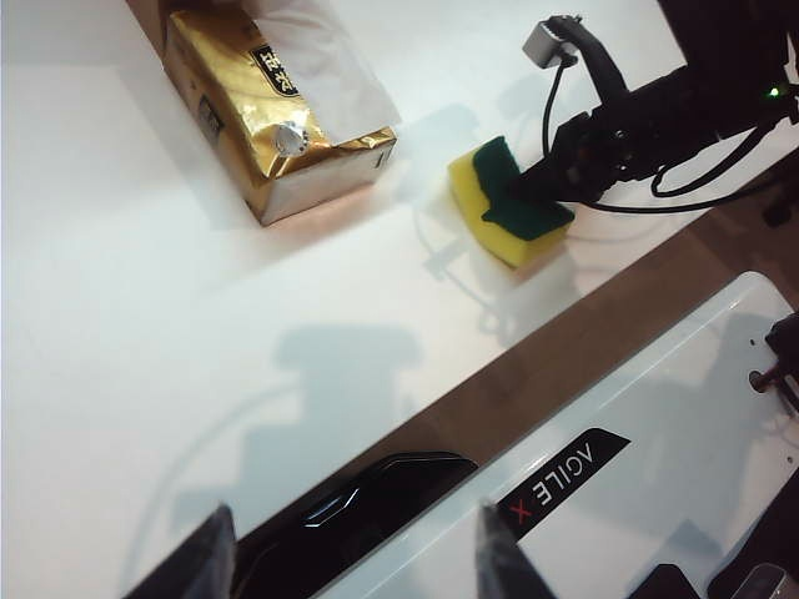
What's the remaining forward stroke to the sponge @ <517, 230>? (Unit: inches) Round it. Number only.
14
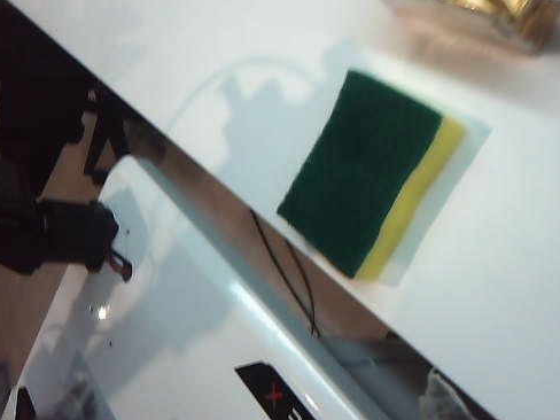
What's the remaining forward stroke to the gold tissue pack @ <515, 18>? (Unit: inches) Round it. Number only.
7
